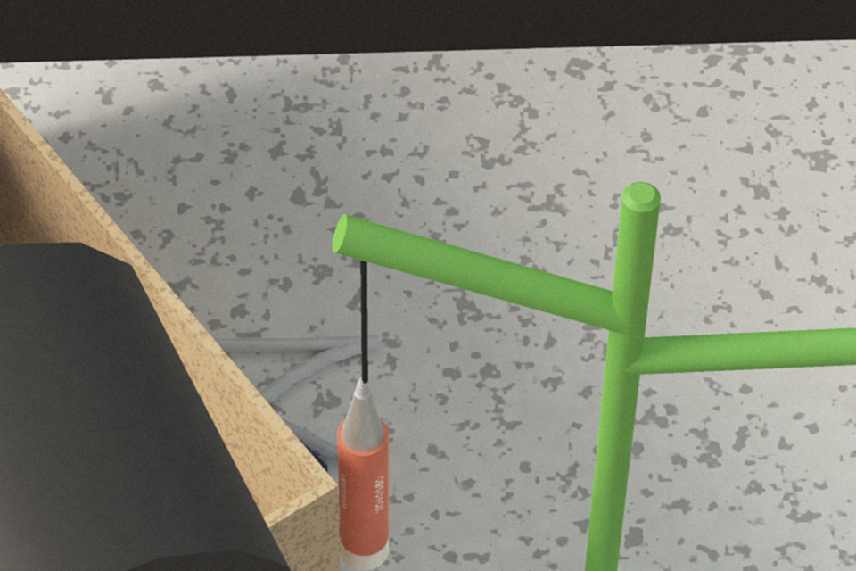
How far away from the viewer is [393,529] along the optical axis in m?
1.32

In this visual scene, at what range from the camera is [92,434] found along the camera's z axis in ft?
2.24

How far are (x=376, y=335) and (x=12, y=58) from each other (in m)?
0.40

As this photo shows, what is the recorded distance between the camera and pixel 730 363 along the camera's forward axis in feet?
3.40

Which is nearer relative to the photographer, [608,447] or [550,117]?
[608,447]

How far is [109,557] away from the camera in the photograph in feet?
2.17

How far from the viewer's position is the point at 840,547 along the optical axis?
4.320 feet

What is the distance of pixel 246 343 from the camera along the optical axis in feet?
4.50

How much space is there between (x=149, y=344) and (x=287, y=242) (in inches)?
27.64

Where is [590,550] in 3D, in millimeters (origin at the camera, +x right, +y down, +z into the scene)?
(63, 102, 1141)

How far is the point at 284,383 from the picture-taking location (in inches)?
53.56

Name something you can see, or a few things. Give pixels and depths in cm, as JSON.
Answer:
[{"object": "marker", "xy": [363, 484], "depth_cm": 110.0}]

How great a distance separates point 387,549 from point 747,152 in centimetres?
39.0

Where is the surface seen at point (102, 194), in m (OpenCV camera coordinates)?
(-0.157, -0.044, 1.434)

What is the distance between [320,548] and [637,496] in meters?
0.27

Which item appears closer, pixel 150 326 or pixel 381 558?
pixel 150 326

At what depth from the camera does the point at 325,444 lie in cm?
133.9

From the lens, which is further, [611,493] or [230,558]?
[611,493]
